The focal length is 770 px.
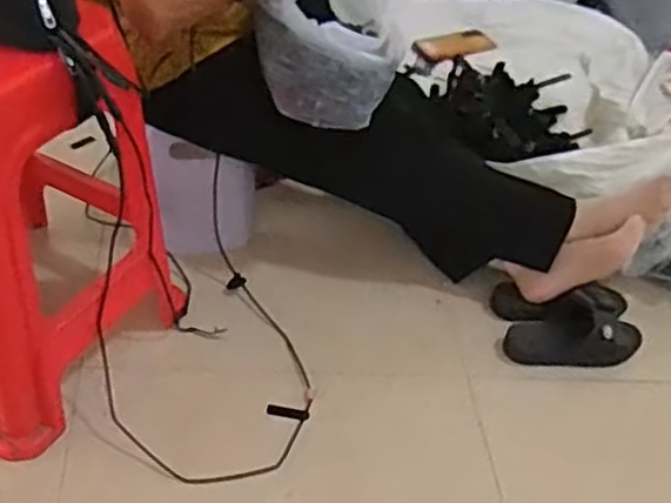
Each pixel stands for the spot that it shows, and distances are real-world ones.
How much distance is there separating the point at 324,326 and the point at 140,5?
53.5 cm

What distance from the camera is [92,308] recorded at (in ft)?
3.24

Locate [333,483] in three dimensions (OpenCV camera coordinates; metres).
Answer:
(-0.005, 0.311, 1.012)

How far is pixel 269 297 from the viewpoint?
1258 millimetres

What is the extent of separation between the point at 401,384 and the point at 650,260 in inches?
18.90

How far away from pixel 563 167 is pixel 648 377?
1.169 feet

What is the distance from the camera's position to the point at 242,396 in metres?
1.09

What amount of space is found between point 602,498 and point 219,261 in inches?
26.37

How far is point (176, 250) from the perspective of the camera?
49.64 inches

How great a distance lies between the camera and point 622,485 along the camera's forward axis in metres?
1.10

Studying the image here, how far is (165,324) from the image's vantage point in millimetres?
1144

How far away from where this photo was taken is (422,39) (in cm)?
168.9

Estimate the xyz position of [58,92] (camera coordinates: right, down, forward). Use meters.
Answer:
(-0.302, -0.170, 0.831)

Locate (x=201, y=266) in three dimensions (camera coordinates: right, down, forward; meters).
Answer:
(-0.224, 0.026, 1.261)

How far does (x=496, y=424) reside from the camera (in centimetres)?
111.8

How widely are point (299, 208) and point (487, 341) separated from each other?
41.5 centimetres

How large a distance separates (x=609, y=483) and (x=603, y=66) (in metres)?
0.81

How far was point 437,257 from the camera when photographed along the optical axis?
4.367 ft
